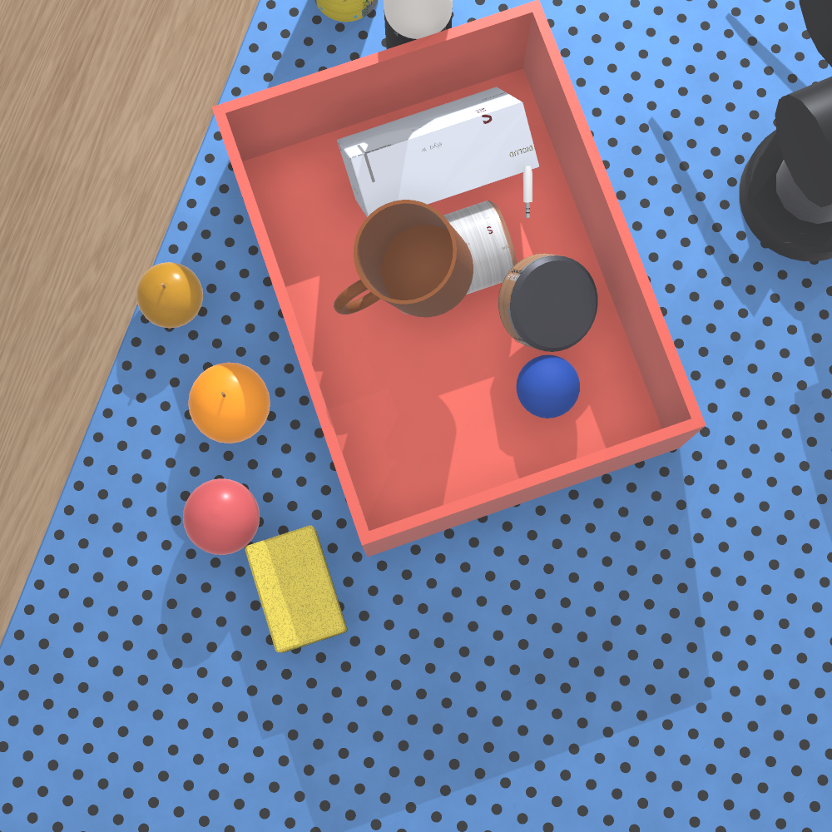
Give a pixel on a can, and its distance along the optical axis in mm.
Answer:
[547,302], 1228 mm

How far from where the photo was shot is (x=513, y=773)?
122.5cm

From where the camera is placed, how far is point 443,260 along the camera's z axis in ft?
3.99

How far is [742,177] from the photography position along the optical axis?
4.287 ft

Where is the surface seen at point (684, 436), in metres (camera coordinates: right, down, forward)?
(0.226, 0.017, 1.184)

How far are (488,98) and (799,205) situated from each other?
29.4 centimetres

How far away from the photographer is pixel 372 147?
1.22 meters

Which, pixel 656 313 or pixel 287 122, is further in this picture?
pixel 287 122

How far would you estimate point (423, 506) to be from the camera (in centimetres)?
126.3

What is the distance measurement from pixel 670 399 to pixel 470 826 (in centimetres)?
40.8

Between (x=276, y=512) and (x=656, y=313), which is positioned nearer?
(x=656, y=313)

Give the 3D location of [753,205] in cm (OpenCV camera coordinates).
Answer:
(30.8, -19.3, 128.1)

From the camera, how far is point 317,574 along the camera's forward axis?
1.22 meters

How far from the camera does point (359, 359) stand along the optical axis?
1.29 meters

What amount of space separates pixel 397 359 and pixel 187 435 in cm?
20.4

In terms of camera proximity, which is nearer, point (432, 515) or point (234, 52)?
point (432, 515)

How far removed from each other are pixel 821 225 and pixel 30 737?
84.2cm

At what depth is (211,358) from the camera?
1292 mm

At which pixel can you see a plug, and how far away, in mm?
[527,188], 1230 mm
